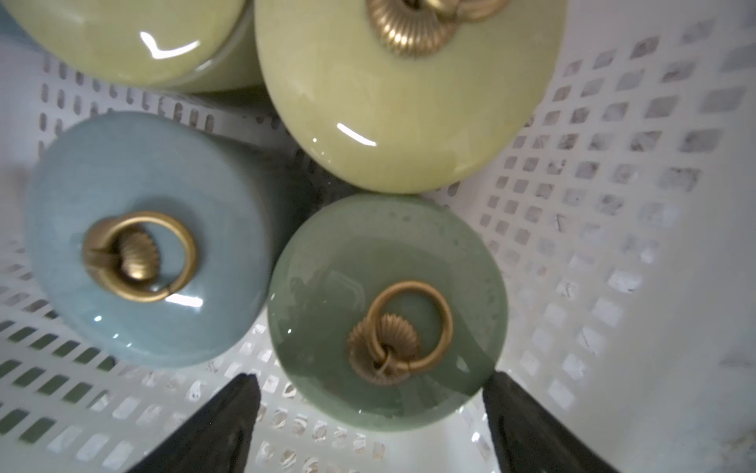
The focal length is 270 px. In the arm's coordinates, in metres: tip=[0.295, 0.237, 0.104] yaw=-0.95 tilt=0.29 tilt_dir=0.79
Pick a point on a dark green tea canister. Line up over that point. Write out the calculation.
Dark green tea canister: pixel (384, 310)
Spot straight below the gripper: (374, 387)
Gap right in the picture ~ 0.004 m
Gap up in the picture ~ 0.034 m
Picture right, in the arm's axes = (cos(yaw), sin(yaw)) = (cos(-0.95), sin(-0.95)) = (0.582, -0.813)
Picture up, in the arm's axes = (-sin(yaw), cos(yaw)) = (0.813, 0.582)
Move = gap right * picture right + gap up * picture up = 0.004 * (0.582, -0.813) + 0.034 * (0.813, 0.582) = (0.030, 0.017) m
New position = tip + move = (0.295, 0.237) + (0.030, 0.017) = (0.325, 0.254) m
Distance to move = sqrt(0.030**2 + 0.017**2) = 0.034 m
Lined up to begin with (within 0.02 m)? 0.034 >= 0.02, so no
